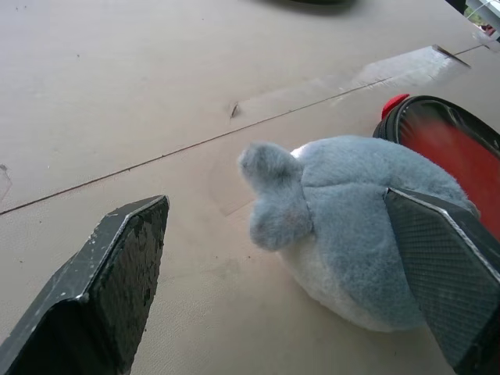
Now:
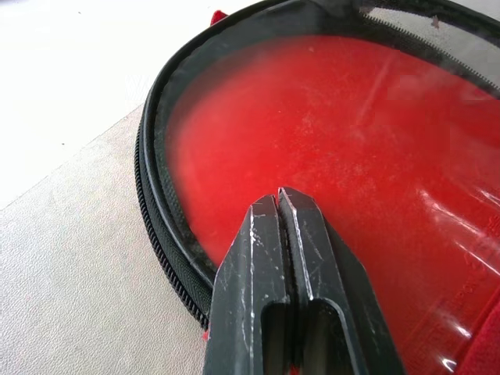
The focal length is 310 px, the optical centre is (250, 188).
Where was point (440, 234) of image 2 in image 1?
out of view
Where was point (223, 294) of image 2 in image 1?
on the gripper
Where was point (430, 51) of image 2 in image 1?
out of view
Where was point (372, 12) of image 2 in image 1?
out of view
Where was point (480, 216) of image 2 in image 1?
out of view
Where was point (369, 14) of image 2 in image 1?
out of view
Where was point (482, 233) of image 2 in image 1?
out of view
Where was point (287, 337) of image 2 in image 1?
on the gripper
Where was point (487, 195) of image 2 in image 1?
out of view
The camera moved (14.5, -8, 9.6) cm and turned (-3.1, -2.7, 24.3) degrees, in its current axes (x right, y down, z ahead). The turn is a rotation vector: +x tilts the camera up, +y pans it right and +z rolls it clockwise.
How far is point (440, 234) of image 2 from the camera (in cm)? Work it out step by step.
Same point in image 1: out of view, so can't triangulate
Depth ≈ 11.1 cm
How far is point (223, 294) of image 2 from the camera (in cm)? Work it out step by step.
Same point in image 1: it moves with the camera, so can't triangulate
Depth ≈ 6.1 cm
